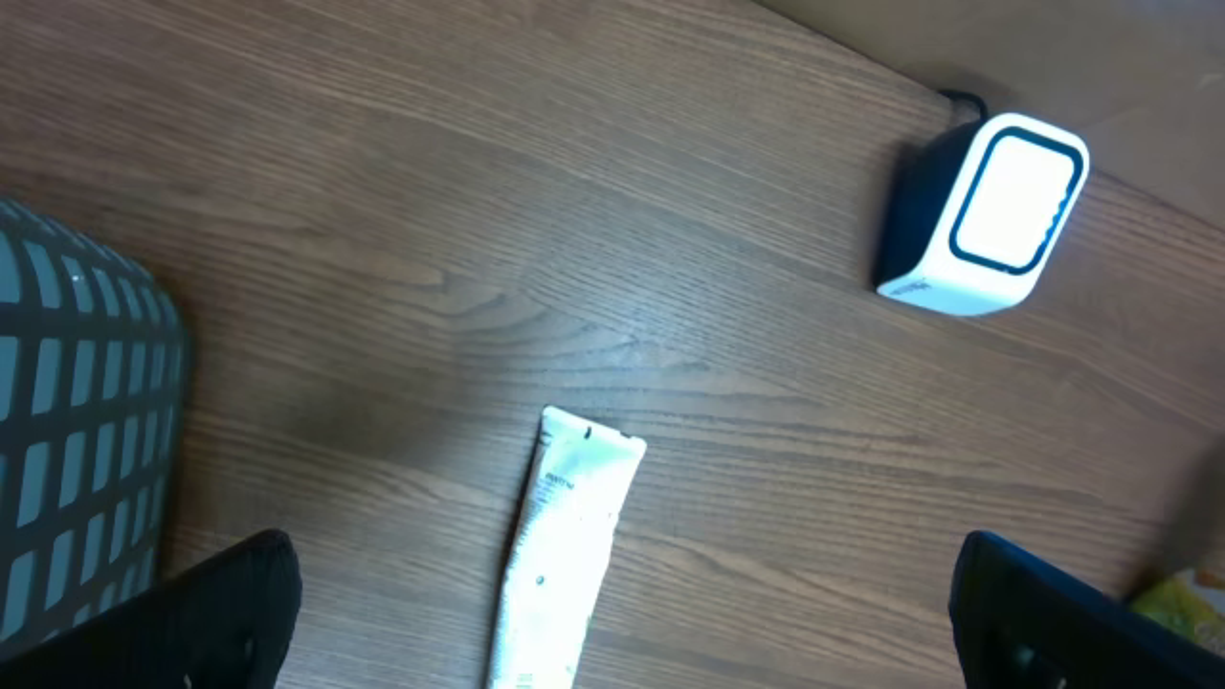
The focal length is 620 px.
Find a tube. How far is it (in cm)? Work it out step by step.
Location: (584, 462)
Edges: (513, 545), (605, 566)
Span in pixels = sqrt((605 - 513)^2 + (566 - 545)^2) = 94 px
Real span: about 5.9 cm
Distance = focal length * real span / span in pixels = 620 * 5.9 / 94 = 38.9 cm
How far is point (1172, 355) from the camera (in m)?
0.523
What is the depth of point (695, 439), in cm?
42.6
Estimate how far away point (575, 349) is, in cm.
40.6
